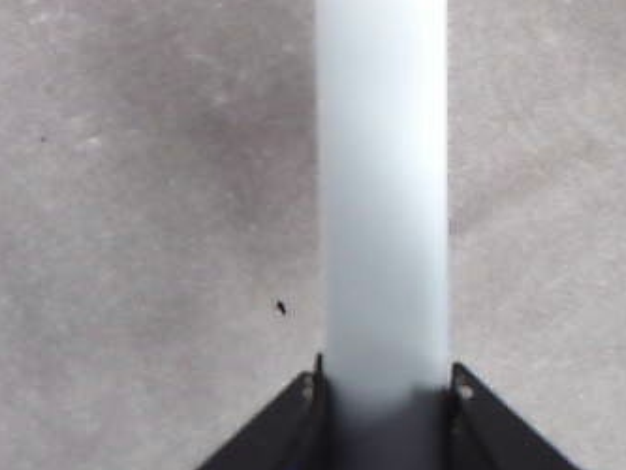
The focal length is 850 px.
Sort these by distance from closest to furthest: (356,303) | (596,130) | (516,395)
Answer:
(356,303), (516,395), (596,130)

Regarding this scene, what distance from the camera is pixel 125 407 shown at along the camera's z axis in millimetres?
312

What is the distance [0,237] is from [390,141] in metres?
0.25

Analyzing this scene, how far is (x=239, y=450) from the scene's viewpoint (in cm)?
10.3

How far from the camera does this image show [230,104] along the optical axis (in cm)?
33.9

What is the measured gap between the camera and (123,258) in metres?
0.33

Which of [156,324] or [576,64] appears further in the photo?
[576,64]

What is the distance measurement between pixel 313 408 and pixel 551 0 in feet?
0.92

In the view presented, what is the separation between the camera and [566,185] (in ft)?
1.08

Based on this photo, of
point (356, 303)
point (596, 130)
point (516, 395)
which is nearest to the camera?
point (356, 303)

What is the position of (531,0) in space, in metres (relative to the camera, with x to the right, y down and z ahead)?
(0.091, -0.098, 0.348)

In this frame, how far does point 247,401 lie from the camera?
0.31m

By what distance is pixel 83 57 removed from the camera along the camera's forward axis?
0.34 metres

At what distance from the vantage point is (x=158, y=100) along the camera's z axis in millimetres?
340

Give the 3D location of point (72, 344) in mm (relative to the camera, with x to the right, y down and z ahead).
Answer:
(-86, 40, 317)

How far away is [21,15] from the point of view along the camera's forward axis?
349mm

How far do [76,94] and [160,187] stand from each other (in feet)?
0.17

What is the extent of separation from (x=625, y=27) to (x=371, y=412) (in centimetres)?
28.0

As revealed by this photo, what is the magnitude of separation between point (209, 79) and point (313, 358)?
0.385 feet

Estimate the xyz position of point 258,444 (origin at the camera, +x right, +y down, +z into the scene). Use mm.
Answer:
(-6, 25, 103)

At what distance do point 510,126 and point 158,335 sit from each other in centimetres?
15.7

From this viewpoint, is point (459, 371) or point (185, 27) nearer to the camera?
point (459, 371)

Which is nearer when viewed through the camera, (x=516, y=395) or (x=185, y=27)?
(x=516, y=395)
